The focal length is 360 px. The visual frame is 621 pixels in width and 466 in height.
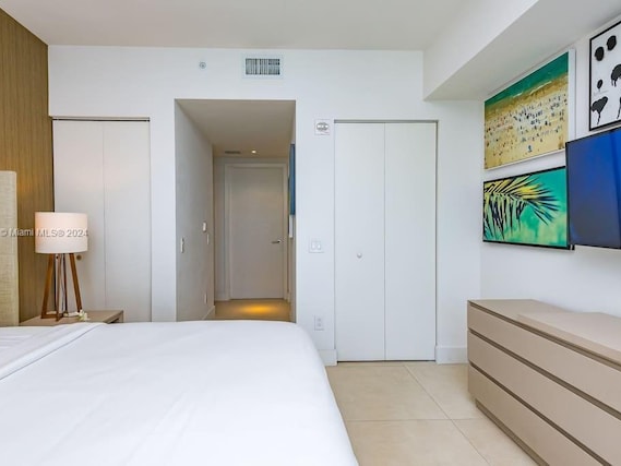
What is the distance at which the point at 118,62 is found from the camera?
9.68 ft

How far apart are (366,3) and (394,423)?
2.76 meters

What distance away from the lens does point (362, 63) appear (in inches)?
124

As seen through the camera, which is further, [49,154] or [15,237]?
[49,154]

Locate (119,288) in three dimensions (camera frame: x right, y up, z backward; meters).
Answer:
(-1.68, -0.49, -3.07)

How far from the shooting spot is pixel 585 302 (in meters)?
2.10

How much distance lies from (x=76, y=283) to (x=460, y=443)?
280 centimetres

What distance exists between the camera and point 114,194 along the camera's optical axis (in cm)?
305

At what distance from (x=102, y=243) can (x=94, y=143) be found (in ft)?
2.88

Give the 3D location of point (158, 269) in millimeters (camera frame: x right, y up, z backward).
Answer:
(-1310, -310, -3025)

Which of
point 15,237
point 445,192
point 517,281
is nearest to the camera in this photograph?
point 15,237

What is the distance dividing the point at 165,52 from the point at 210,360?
2700 mm

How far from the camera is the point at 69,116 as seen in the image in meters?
2.94

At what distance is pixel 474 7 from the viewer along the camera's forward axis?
2.35m

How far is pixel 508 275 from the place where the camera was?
2844mm

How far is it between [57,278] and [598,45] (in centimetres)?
371

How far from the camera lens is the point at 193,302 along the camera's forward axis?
372 cm

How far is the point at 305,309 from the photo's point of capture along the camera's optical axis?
317 cm

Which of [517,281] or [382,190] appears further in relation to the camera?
[382,190]

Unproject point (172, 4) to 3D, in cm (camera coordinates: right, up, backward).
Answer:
(-94, 156, -240)

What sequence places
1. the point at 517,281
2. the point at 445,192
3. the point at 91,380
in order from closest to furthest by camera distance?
the point at 91,380, the point at 517,281, the point at 445,192

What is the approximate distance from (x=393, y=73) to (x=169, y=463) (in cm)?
322

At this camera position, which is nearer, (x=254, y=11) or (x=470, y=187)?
(x=254, y=11)
